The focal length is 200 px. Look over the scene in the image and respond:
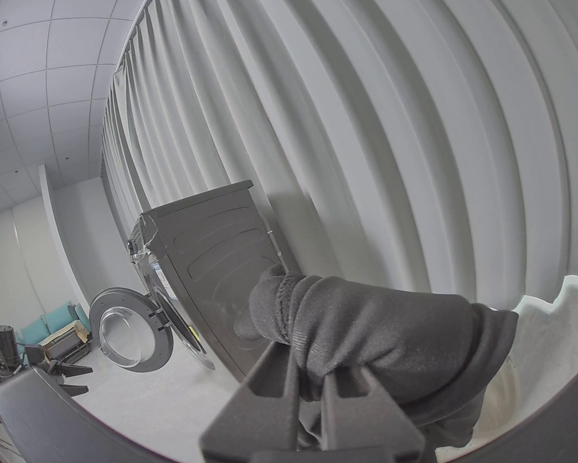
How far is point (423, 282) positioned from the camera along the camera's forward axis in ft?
2.209

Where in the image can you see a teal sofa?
[54, 319]

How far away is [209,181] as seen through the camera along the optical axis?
1077 mm

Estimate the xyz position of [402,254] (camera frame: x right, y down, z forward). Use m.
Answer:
(0.401, 0.088, 0.644)

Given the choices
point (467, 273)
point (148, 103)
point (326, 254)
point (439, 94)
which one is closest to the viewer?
point (439, 94)

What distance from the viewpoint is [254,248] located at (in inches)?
27.09

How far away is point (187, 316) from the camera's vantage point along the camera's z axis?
0.486m

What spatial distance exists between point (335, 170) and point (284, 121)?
274mm

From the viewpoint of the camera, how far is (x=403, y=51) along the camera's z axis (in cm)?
39.8

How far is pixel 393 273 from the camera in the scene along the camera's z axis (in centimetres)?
71.3

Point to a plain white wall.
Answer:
(6, 267)

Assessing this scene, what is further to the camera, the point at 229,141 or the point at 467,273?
the point at 229,141

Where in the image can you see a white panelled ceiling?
(52,13)

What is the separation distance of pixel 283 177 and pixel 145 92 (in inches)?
58.69

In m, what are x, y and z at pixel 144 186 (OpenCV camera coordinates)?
(-1.314, -0.378, 1.569)

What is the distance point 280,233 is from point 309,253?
160mm

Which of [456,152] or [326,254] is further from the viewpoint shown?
[326,254]

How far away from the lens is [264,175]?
0.853m

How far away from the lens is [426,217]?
0.572 metres

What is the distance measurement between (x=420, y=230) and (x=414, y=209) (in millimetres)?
81
